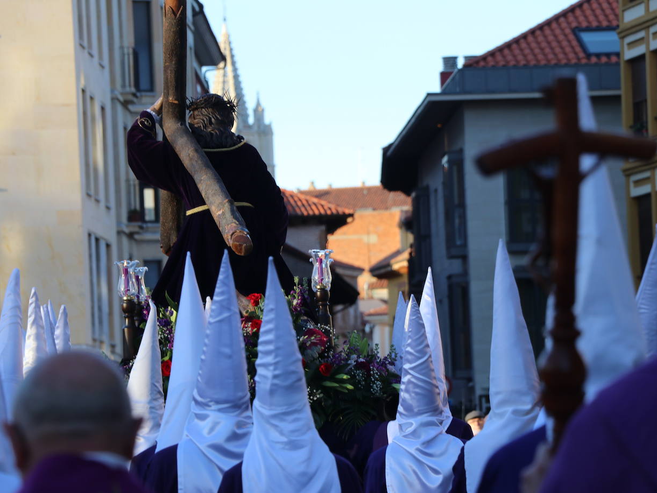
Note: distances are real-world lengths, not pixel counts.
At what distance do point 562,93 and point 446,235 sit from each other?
61.9m

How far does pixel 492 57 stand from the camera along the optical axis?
6694cm

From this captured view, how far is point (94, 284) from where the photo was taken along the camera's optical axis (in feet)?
182

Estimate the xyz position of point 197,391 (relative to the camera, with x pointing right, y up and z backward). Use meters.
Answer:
(-0.58, -0.64, -11.44)

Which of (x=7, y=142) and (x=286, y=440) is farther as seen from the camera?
(x=7, y=142)

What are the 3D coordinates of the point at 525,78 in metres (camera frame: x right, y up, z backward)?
(4.91, 4.17, -64.13)

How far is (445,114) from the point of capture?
2653 inches

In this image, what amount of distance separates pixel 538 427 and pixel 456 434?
6.85 meters

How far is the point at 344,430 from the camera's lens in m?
15.9

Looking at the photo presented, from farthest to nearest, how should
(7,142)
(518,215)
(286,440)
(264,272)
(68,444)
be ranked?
(518,215) > (7,142) > (264,272) > (286,440) > (68,444)

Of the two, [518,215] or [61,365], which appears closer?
[61,365]

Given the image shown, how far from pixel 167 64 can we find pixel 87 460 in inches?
502

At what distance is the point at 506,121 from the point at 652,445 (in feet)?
192

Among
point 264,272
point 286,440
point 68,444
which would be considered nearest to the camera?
point 68,444

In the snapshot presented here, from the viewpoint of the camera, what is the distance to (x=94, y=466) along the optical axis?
531 centimetres

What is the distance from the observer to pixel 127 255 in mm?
66370

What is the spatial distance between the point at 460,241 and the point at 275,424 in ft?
181

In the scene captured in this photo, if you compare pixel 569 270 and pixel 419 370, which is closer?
pixel 569 270

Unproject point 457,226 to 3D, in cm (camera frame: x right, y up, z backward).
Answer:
(328, 51, -6557)

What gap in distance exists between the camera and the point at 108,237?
2362 inches

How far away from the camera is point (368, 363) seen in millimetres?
16531

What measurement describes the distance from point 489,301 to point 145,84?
42.8 feet

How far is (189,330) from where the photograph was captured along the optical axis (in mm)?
13070
